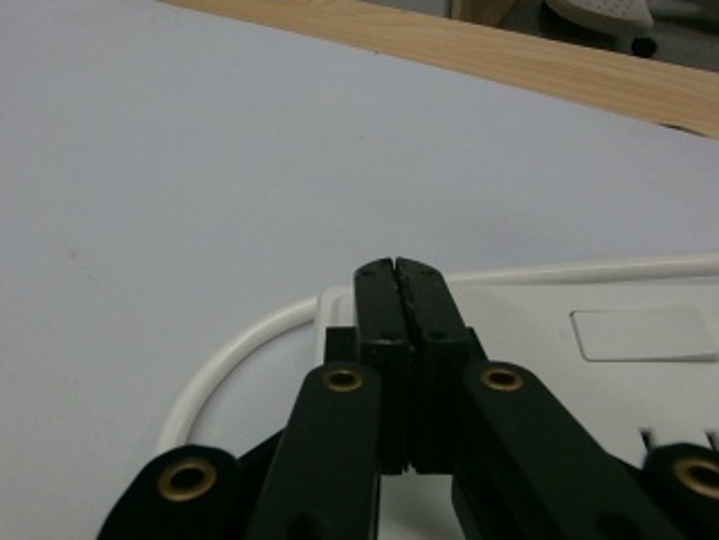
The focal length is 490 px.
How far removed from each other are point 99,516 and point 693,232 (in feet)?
0.646

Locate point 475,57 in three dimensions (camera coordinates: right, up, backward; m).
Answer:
(0.069, 0.126, -0.290)

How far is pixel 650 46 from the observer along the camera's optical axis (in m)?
1.422

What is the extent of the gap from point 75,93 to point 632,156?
26.2 cm

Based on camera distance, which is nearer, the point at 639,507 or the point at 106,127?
the point at 639,507

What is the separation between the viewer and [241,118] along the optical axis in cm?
22.3

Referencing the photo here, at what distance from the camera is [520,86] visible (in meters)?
0.268

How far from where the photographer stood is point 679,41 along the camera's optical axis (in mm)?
1459

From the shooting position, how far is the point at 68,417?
133mm

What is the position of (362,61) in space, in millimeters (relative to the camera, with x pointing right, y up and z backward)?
(2, 107, -251)

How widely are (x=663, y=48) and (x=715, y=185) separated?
159.5cm

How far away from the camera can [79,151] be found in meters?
0.213

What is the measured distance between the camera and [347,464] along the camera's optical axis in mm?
53

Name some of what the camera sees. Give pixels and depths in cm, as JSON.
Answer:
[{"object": "white power strip", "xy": [598, 372], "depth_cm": 10.8}]

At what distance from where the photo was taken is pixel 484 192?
18.4cm

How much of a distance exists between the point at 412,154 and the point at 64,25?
250mm

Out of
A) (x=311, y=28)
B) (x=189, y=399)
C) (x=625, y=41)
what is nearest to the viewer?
(x=189, y=399)

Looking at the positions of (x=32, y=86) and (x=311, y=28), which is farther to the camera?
(x=311, y=28)
